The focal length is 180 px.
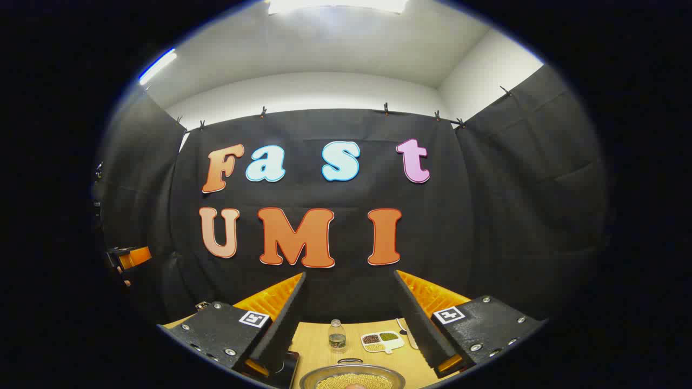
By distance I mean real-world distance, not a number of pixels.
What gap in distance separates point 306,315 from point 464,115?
8.367 feet

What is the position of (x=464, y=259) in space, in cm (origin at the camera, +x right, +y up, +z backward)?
(71.0, -41.7, -80.6)

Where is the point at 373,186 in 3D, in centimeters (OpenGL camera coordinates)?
(13.6, 7.2, -86.4)

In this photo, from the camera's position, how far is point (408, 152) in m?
0.92

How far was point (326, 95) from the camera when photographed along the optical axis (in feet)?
5.45

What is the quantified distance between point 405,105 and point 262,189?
78.62 inches

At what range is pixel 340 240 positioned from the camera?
2.604 ft

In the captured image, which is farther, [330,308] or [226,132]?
[226,132]

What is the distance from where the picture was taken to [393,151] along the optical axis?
3.020 ft

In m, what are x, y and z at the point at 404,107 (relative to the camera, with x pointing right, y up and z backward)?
(0.726, 1.295, -1.789)

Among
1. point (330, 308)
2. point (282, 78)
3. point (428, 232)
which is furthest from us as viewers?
point (282, 78)

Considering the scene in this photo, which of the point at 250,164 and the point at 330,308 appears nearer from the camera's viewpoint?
the point at 330,308

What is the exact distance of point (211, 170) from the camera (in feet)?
2.80

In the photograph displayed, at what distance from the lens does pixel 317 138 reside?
0.94m

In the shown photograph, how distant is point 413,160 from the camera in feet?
3.01

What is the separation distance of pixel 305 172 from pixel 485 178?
106.3 cm

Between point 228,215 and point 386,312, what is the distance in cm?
105.9

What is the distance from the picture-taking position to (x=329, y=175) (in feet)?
2.84

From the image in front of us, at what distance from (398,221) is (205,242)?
110.4 centimetres

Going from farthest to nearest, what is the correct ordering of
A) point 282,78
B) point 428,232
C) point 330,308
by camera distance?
1. point 282,78
2. point 428,232
3. point 330,308

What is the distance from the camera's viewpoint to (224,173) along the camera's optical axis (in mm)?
855

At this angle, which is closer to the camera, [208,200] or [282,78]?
[208,200]

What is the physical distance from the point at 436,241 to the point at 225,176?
4.229ft
